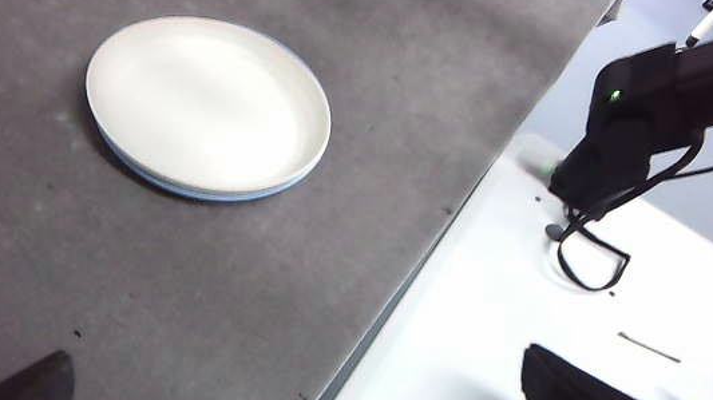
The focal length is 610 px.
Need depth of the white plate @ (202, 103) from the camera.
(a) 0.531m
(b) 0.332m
a
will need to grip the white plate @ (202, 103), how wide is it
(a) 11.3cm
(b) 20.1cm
b
